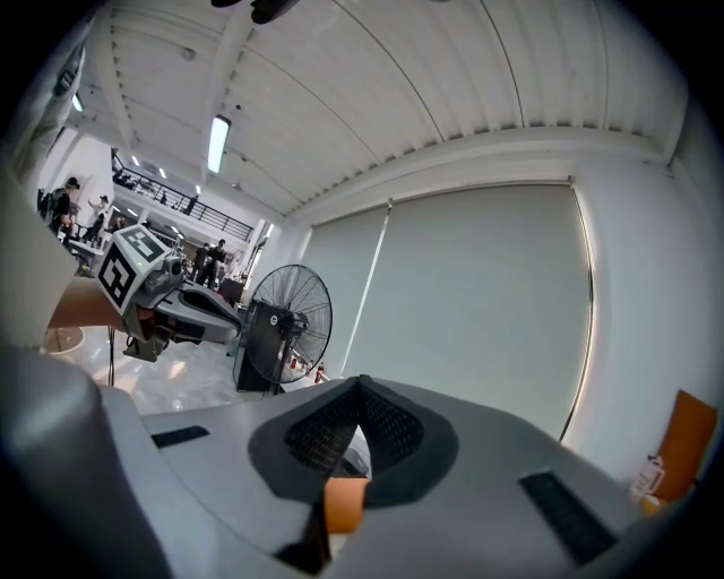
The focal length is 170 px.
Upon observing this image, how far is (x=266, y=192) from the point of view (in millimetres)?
2623

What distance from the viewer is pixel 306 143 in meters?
1.51

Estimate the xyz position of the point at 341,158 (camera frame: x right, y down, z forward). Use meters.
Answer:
(-0.229, -1.561, 1.677)

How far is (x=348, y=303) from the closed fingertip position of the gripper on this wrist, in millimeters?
1675

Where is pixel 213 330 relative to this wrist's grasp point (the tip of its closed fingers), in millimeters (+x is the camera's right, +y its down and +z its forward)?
(-174, -7, 62)

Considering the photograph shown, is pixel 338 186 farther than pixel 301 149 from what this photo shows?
Yes

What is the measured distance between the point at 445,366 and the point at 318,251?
222.1 cm

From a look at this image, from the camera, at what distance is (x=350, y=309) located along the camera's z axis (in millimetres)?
1739

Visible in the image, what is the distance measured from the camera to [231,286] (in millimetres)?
3149

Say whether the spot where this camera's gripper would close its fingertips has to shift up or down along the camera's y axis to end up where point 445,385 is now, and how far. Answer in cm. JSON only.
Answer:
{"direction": "down", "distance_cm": 54.9}

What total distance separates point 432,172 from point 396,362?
1689 mm

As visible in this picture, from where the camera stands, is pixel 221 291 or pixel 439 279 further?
pixel 221 291

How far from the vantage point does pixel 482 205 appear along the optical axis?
43.49 inches

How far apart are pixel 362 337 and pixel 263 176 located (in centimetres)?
283.9

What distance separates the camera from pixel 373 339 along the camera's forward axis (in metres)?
1.45

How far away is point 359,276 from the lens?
5.874 ft

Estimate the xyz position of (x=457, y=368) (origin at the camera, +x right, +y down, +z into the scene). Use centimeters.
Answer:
(61.9, 48.1, 95.6)

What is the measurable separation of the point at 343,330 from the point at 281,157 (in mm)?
2332

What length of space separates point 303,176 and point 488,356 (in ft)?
9.41

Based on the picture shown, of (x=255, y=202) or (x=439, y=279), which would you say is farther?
(x=255, y=202)

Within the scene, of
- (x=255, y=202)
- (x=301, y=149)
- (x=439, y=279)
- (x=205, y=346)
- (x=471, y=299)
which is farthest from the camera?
(x=255, y=202)

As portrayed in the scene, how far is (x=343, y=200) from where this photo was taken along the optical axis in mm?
2139

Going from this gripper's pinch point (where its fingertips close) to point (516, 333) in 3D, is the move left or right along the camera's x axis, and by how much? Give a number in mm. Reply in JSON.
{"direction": "right", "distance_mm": 922}

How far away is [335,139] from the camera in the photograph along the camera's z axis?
1421mm

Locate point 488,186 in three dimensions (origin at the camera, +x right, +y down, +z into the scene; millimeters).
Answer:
(1055, -889, 1082)

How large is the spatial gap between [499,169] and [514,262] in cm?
76.3

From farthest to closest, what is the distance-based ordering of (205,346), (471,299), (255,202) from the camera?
(255,202) → (205,346) → (471,299)
